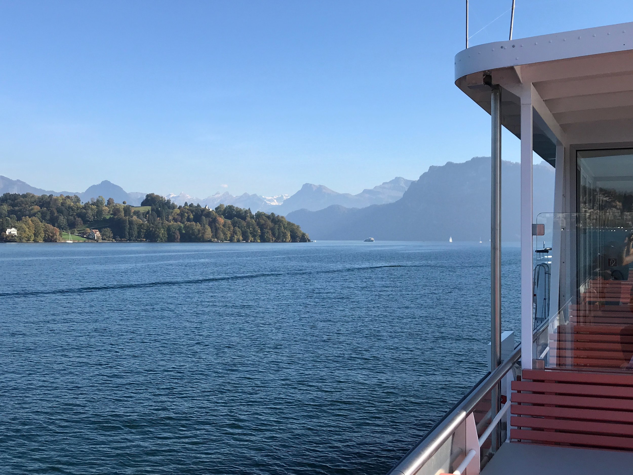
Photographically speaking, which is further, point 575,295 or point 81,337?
point 81,337

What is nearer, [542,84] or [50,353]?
[542,84]

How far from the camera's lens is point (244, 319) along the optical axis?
34781mm

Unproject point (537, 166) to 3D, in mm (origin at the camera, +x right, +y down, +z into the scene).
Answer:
(1738, -560, 4188)

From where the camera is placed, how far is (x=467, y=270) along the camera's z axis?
243ft

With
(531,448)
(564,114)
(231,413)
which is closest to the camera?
(531,448)

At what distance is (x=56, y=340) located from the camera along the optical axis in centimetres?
2808

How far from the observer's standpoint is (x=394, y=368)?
21.8 m

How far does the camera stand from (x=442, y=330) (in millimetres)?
30266

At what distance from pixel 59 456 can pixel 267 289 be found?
36264 millimetres

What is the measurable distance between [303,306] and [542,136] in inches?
1433

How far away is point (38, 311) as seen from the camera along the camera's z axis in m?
37.4

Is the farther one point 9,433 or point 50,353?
point 50,353

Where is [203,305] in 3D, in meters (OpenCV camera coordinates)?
(-8.69, 5.24, 40.88)

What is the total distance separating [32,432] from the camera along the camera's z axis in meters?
16.1

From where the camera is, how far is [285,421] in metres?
16.3

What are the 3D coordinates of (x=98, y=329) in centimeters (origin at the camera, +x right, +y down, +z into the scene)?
(-1272, 538, 3097)

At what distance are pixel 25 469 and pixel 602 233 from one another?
15.5 meters

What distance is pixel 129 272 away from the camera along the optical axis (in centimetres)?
6431

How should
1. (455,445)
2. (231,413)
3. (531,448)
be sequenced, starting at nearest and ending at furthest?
(455,445), (531,448), (231,413)

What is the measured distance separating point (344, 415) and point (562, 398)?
13633 millimetres

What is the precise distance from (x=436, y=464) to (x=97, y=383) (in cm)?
2091

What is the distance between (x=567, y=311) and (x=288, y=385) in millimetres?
16850
